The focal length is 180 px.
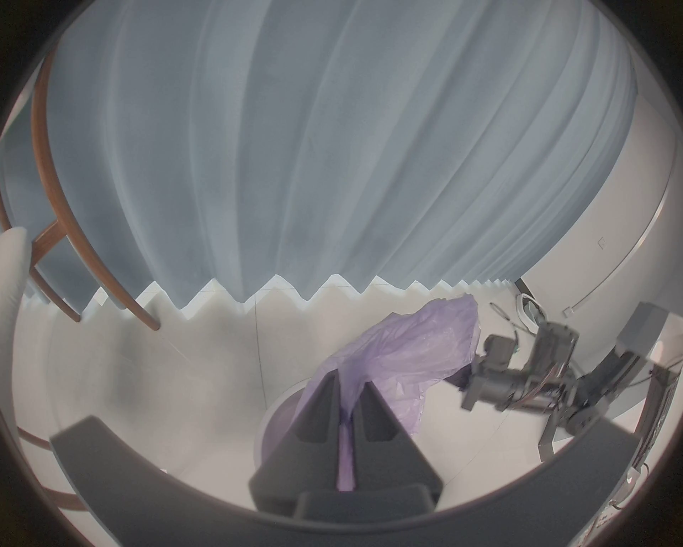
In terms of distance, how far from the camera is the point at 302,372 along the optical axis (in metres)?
0.471

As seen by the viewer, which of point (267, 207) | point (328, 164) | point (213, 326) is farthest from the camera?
point (213, 326)

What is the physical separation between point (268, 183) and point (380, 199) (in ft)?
0.858

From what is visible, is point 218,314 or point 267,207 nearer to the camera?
point 267,207

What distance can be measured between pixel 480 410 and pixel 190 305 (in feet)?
3.705

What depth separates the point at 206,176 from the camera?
21.5cm

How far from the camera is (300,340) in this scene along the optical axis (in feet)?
1.732

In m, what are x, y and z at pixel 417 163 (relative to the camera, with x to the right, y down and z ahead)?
(0.165, -0.242, 0.353)

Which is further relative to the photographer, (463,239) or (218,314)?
(463,239)

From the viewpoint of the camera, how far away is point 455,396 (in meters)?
0.568

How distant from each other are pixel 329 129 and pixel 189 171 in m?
0.231

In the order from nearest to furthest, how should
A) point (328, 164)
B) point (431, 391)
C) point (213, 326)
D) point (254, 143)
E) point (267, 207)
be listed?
1. point (254, 143)
2. point (328, 164)
3. point (267, 207)
4. point (213, 326)
5. point (431, 391)

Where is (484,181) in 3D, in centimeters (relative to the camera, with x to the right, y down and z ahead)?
(38.6, -25.0, 39.0)

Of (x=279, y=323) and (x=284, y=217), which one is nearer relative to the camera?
(x=284, y=217)

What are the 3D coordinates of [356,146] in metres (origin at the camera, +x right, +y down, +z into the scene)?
(0.022, -0.200, 0.254)

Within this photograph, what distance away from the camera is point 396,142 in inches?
12.31

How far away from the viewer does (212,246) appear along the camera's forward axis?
14.25 inches

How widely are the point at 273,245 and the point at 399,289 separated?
574 millimetres

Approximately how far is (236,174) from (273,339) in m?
0.430

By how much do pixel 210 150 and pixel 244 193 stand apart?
0.097 metres

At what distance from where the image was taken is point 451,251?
64.6cm

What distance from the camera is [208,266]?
1.449ft

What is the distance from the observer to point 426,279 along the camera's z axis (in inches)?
31.00
